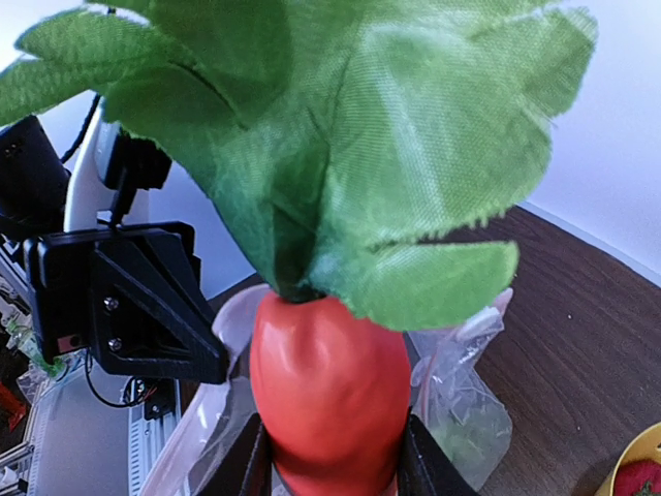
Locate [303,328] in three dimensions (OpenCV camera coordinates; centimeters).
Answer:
(-0.7, 1.7, 7.1)

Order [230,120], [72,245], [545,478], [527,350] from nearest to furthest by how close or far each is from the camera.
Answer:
[230,120]
[72,245]
[545,478]
[527,350]

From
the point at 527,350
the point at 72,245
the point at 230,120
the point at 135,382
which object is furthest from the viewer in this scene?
the point at 135,382

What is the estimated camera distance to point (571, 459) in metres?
0.257

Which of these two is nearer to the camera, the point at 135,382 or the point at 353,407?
the point at 353,407

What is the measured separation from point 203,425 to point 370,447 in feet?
0.282

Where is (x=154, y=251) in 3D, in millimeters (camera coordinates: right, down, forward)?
(-83, 3, 145)

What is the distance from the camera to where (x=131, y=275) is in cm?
12.5

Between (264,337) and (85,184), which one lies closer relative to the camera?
(264,337)

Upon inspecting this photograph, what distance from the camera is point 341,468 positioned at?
7.3 centimetres

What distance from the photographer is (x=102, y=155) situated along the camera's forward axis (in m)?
0.127

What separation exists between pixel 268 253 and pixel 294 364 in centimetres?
2.4

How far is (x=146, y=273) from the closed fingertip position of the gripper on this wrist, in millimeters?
99

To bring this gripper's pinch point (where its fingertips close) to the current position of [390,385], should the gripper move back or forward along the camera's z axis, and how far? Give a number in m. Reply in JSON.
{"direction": "back", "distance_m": 0.019}

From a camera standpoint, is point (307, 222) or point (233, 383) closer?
point (307, 222)

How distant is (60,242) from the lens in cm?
11.9

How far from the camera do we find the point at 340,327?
71 mm

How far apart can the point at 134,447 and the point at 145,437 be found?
0.030 m

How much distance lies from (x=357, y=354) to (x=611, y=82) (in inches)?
18.83

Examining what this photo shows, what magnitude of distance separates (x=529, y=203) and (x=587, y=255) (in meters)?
0.178

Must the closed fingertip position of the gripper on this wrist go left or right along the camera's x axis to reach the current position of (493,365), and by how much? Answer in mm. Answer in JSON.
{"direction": "right", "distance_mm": 192}

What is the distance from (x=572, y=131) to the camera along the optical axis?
0.419m

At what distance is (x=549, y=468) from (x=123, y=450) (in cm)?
64.6

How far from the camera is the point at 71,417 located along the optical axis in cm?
57.7

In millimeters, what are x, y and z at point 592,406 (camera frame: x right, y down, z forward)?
(283, 177, 286)

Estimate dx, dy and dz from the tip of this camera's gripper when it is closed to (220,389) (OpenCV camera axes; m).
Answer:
(-0.047, 0.001, 0.032)

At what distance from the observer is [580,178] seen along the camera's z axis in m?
0.447
